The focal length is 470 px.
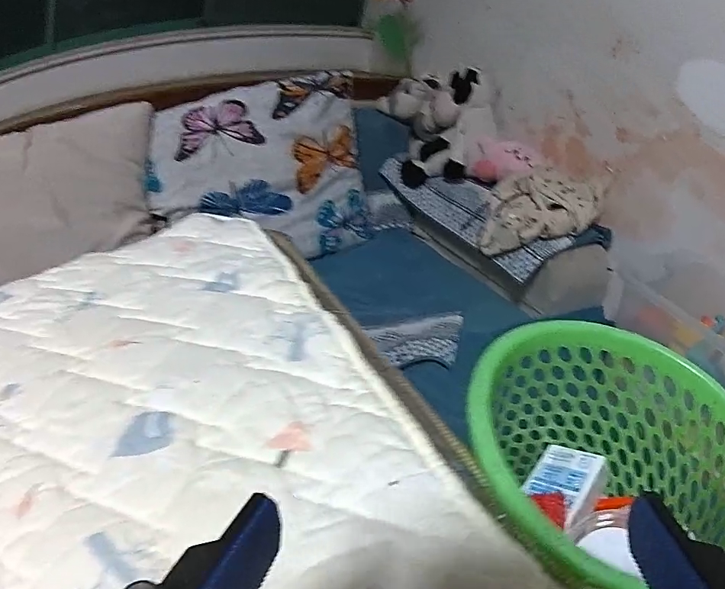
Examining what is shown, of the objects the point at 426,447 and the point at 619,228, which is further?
the point at 619,228

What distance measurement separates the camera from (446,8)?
1392 millimetres

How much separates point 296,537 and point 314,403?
0.332ft

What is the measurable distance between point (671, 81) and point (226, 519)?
1.073 metres

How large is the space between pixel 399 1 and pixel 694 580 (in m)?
1.569

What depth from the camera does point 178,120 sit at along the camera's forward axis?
3.369ft

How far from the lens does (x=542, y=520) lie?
214mm

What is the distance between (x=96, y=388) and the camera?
1.009ft

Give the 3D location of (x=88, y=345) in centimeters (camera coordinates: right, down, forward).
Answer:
(-23.7, 3.2, 35.3)

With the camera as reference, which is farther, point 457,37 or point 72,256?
point 457,37

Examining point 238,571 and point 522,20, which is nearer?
point 238,571

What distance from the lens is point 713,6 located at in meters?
0.627

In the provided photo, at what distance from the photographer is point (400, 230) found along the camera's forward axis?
1388mm

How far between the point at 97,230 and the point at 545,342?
989 mm

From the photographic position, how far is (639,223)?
92.5 centimetres

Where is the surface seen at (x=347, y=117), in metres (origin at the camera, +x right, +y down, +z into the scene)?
(-0.055, -0.482, 1.225)

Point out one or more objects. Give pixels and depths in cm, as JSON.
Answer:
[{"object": "white quilt", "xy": [109, 431], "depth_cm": 27.2}]

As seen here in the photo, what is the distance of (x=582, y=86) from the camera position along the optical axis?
39.19 inches
